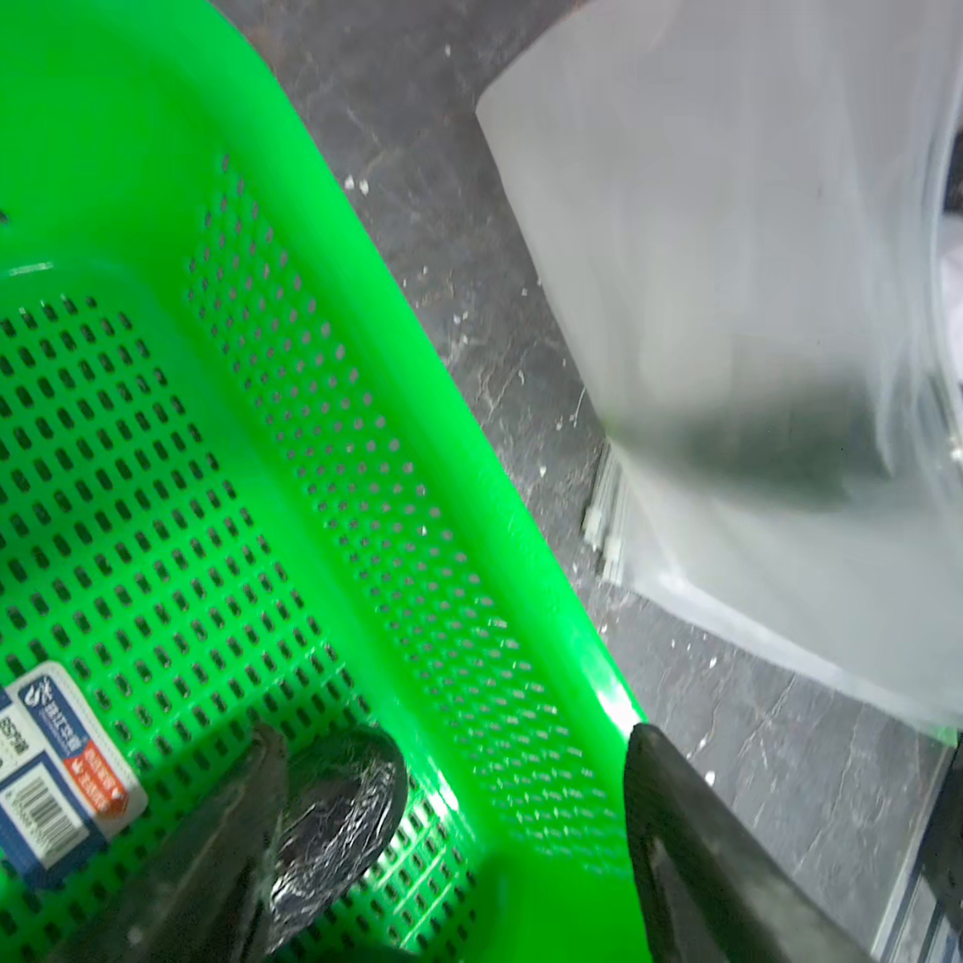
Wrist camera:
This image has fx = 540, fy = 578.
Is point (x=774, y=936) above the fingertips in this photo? No.
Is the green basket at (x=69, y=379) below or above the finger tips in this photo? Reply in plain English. The green basket at (x=69, y=379) appears above the finger tips in the photo.
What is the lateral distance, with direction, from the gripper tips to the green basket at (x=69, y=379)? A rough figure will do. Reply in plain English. About 5 inches left, I think.
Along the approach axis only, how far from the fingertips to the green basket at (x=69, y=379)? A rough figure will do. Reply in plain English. Approximately 5 inches.
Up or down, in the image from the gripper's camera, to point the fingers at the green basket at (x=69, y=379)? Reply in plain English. Move the hand up.
